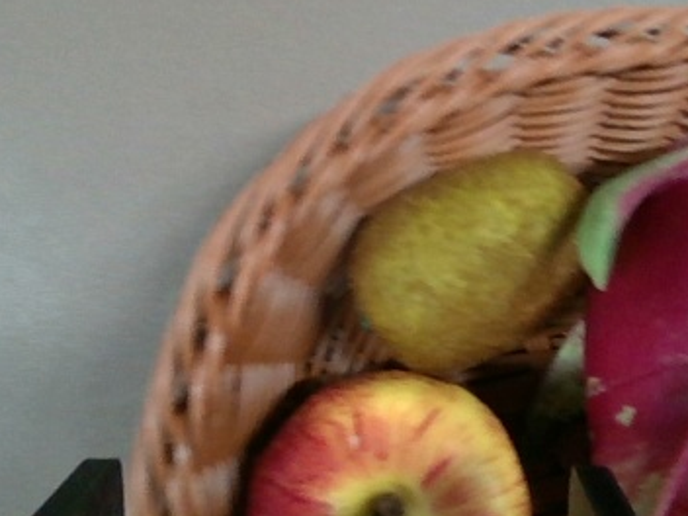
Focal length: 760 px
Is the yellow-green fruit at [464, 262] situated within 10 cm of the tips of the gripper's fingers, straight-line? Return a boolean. true
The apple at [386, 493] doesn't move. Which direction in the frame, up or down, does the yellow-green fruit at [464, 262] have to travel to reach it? down
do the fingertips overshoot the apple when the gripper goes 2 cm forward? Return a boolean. true
